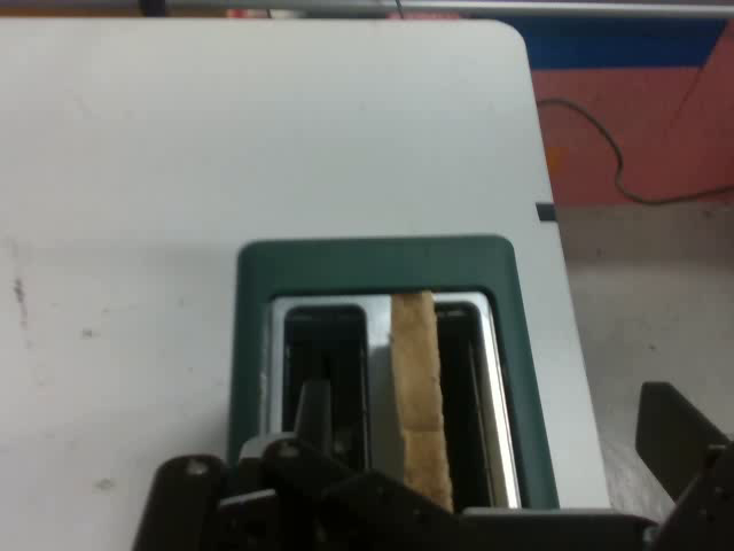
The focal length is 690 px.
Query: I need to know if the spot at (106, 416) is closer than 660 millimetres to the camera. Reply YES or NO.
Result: YES
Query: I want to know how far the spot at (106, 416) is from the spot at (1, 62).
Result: ~352 millimetres
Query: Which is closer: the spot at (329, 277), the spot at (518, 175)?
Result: the spot at (329, 277)
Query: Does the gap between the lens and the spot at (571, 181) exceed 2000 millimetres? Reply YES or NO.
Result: NO
